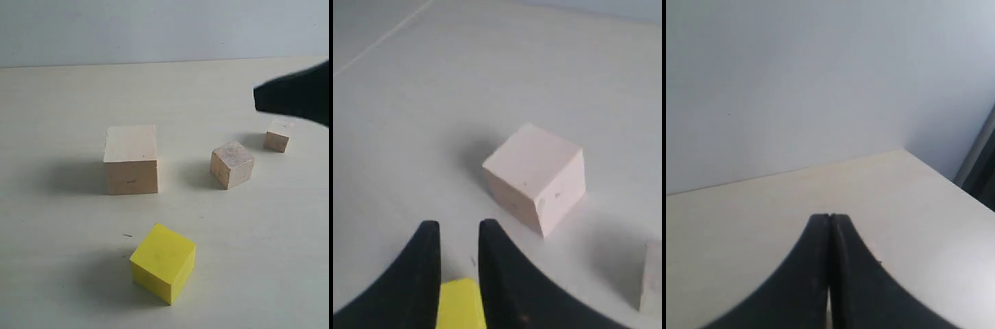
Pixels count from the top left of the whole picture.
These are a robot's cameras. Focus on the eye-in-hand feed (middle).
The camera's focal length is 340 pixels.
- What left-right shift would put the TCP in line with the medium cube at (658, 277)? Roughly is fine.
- 177 mm to the right
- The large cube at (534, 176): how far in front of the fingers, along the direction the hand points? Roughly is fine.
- 231 mm
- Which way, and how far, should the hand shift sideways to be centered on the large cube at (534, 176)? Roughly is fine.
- 87 mm to the right
